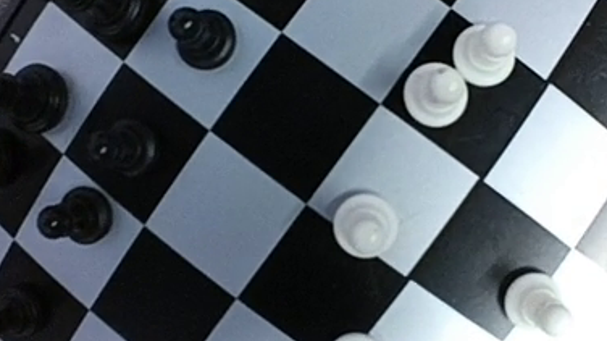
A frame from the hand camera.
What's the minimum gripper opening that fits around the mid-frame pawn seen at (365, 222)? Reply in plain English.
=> To grasp the mid-frame pawn seen at (365, 222), the gripper must open about 1.6 cm.
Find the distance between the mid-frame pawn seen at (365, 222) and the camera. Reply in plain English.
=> In camera coordinates, the mid-frame pawn seen at (365, 222) has a depth of 13.5 cm.
